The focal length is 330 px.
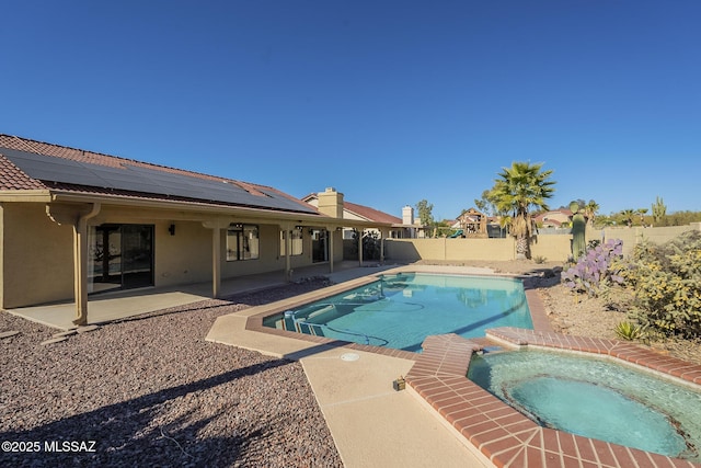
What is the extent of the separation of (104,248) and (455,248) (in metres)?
21.0

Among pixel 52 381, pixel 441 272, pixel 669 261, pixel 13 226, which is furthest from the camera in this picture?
pixel 441 272

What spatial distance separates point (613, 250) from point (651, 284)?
4.14 m

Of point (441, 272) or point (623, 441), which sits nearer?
point (623, 441)

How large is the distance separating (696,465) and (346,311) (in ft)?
27.2

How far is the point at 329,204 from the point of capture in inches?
952

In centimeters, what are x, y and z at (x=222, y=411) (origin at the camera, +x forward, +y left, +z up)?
(358, 139, -194)

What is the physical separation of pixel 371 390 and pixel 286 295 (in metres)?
7.18

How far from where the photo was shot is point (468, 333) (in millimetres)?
7840

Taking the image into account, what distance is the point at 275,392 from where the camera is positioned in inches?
158

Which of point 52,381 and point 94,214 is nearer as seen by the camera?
point 52,381

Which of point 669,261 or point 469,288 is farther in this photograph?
point 469,288

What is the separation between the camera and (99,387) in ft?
13.8

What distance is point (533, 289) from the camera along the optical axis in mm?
12070

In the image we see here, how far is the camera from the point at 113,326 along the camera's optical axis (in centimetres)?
698

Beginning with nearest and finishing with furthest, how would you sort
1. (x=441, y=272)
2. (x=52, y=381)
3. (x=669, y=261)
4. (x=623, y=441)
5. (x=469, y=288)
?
(x=623, y=441) → (x=52, y=381) → (x=669, y=261) → (x=469, y=288) → (x=441, y=272)

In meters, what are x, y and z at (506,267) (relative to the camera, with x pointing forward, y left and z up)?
(18.86, -8.98, -1.95)

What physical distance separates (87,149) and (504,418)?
17825mm

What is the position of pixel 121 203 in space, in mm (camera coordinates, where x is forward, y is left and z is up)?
(6957, 4871, 651)

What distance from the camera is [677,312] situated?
540 cm

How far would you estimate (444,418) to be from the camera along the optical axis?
3.36m

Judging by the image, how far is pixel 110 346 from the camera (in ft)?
18.8

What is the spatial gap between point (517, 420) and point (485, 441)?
612 millimetres
